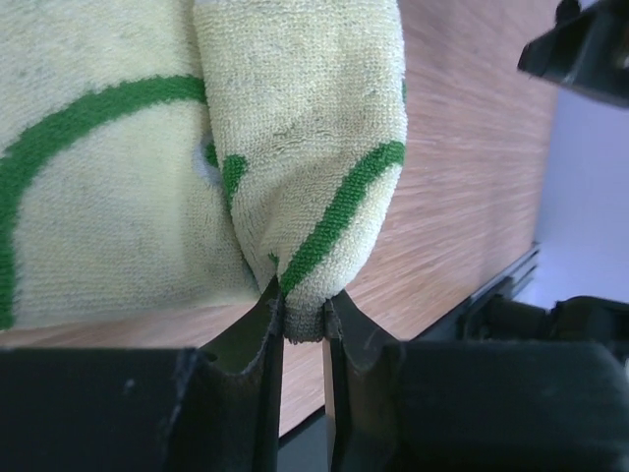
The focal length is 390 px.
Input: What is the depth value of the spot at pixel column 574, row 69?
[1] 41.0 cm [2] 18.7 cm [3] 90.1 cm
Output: 2
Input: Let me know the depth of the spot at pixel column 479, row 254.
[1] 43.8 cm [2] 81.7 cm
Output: 1
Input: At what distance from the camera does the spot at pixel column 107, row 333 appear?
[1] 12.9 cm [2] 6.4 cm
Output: 1
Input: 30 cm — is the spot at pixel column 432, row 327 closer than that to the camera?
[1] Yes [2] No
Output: 2
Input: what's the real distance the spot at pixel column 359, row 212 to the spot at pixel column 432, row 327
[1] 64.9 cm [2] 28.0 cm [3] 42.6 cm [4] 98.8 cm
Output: 2
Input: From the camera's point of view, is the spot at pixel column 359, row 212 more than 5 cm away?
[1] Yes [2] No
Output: 1
